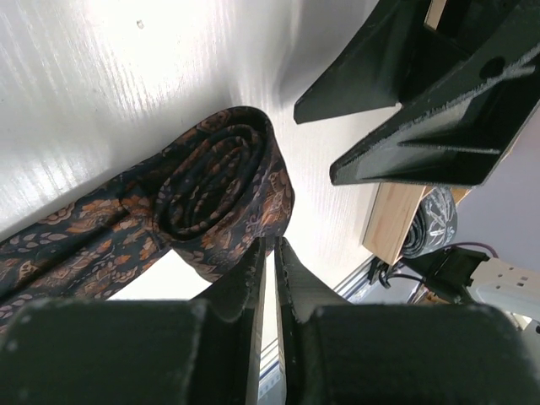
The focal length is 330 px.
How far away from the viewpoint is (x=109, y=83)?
0.439ft

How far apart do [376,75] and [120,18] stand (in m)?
0.143

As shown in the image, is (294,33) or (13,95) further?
(294,33)

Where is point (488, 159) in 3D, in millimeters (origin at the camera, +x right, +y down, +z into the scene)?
(110, -23, 165)

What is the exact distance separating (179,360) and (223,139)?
15.7 centimetres

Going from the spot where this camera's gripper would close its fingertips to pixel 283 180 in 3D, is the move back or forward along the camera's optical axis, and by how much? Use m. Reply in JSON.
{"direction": "forward", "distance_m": 0.031}

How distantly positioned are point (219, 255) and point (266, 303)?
194 millimetres

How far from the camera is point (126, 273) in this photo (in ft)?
0.600

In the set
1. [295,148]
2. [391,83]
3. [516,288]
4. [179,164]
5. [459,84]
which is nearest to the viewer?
[459,84]

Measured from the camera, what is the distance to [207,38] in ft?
0.504

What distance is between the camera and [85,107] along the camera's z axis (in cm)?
13.2

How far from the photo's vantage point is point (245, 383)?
65 mm

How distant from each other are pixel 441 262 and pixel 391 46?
1.520ft

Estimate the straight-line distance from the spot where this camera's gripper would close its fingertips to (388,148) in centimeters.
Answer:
7.5

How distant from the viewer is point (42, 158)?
0.427ft

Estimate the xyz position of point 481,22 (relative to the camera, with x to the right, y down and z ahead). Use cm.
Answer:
(10.7, -9.4, 16.6)

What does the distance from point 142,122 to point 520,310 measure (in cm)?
54.6

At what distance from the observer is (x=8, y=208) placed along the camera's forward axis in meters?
0.131

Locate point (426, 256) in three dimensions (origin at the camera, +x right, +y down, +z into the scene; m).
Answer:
(0.266, 0.090, 0.563)

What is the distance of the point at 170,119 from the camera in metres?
0.162

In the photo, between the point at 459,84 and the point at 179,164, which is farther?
the point at 179,164

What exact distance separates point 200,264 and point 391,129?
4.42 inches

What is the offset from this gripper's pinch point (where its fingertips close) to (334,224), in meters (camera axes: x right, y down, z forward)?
(0.070, 0.004, 0.215)

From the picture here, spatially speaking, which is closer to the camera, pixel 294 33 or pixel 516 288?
pixel 294 33

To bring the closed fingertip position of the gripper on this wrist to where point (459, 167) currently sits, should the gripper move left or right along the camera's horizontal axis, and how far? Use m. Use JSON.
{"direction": "right", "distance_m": 0.102}

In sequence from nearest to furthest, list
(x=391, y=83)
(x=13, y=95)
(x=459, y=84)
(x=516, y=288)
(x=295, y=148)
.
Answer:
(x=13, y=95)
(x=459, y=84)
(x=391, y=83)
(x=295, y=148)
(x=516, y=288)

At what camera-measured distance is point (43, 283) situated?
0.150 meters
